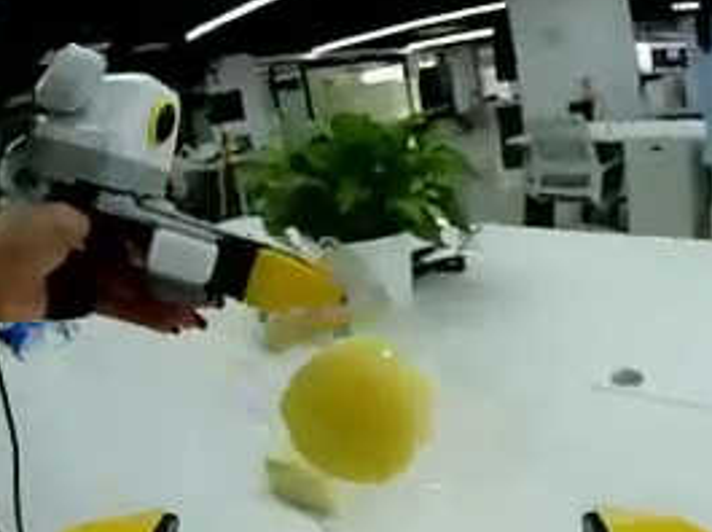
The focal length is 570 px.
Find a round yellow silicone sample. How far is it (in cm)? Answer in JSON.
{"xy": [356, 407], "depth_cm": 27.6}
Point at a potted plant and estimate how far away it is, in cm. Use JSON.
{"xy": [364, 184], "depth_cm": 81.6}
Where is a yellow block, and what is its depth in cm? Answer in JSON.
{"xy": [304, 482], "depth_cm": 46.9}
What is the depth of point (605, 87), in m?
4.941
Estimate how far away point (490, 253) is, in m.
1.149
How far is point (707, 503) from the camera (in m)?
0.377
